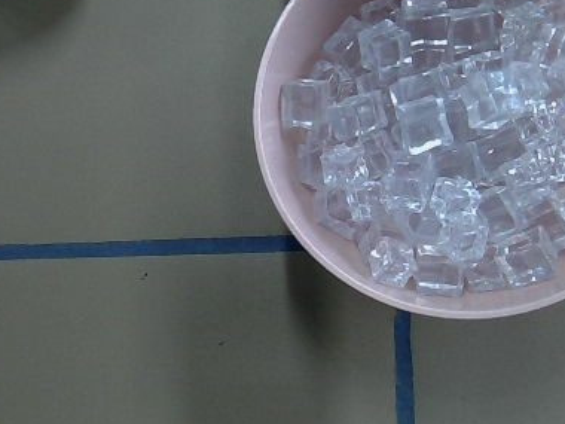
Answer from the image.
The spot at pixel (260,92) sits 13.5 inches from the camera.
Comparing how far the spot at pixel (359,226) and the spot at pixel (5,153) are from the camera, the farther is the spot at pixel (5,153).
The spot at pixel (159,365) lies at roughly 16.6 inches from the camera.
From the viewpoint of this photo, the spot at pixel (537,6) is 14.2 inches away.
